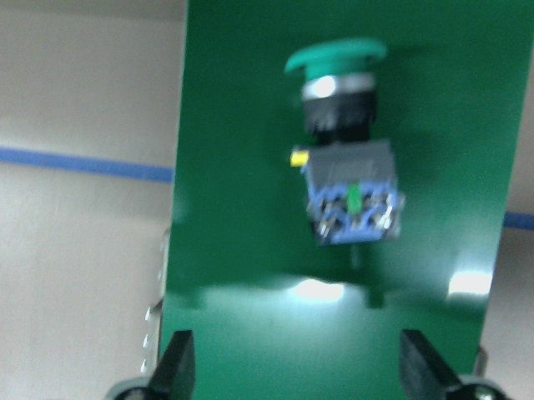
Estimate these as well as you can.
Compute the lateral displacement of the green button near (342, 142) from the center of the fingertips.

right by 0.7in

